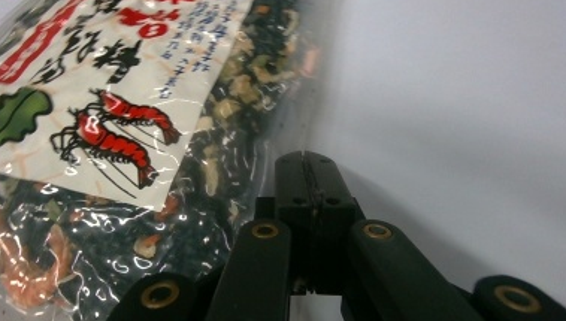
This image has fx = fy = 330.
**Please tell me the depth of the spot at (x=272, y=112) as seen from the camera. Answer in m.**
roughly 0.106 m

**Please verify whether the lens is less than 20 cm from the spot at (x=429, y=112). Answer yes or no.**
yes

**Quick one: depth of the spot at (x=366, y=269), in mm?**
roughly 63 mm

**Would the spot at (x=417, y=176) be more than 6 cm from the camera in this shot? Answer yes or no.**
yes

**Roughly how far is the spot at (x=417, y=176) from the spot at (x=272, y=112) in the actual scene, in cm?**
roughly 5.6 cm

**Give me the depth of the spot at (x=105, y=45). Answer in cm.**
roughly 11.4 cm

